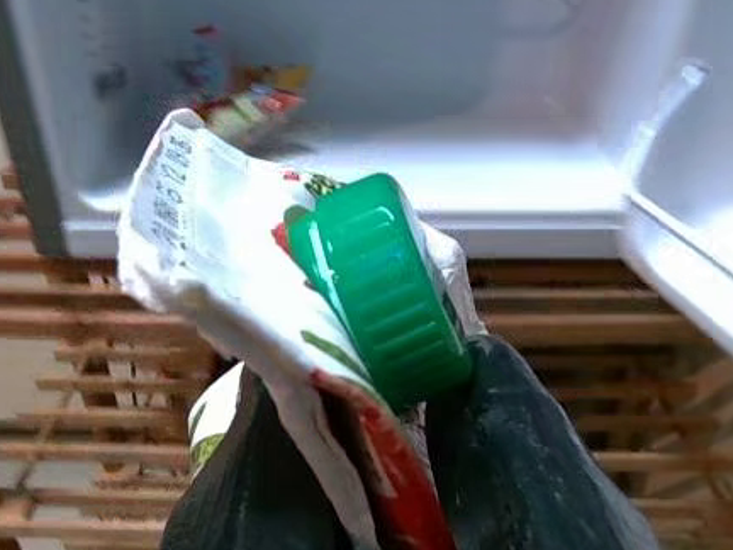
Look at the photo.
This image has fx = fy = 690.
farther from lens, the spot at pixel (212, 68) or the green screw cap at (379, 299)	the spot at pixel (212, 68)
